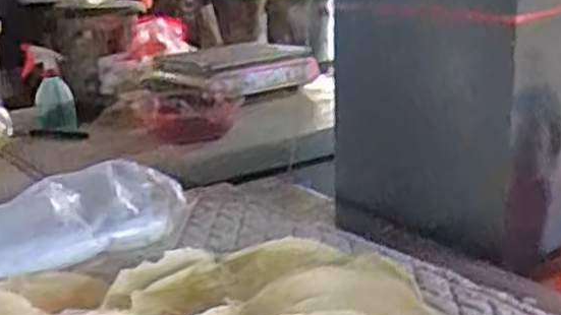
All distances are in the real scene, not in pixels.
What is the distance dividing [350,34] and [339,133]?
257mm

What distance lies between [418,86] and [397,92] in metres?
0.05

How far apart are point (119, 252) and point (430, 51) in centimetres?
59.2

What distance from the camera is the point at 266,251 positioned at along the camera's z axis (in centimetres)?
112.0

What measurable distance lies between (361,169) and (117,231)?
0.53 meters

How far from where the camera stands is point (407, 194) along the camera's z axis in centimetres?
151.0

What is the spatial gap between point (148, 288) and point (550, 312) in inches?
19.84

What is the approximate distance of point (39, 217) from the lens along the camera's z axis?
42.10 inches

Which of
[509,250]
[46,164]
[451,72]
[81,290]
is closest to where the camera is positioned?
[81,290]

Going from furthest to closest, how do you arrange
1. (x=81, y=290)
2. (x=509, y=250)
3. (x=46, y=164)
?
1. (x=46, y=164)
2. (x=509, y=250)
3. (x=81, y=290)

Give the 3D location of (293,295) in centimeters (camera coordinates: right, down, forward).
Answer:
(1.5, 15.9, 93.6)

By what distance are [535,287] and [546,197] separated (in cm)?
17.7

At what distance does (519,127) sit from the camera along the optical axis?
1.14 meters

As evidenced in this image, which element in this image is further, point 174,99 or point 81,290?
point 174,99

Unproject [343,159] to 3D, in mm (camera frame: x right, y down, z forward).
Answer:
(120, 3, 1536)

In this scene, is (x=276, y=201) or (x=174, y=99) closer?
(x=276, y=201)

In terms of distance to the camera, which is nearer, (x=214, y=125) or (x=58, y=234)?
(x=58, y=234)

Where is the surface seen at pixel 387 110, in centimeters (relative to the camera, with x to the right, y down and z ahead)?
(19.4, -8.6, 146.3)

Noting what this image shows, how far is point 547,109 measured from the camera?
3.666 ft

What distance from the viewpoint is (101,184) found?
122.5 cm

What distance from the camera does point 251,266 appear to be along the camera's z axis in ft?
3.59

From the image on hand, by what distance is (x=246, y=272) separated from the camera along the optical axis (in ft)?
3.56

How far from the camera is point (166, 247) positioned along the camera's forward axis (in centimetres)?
115.7
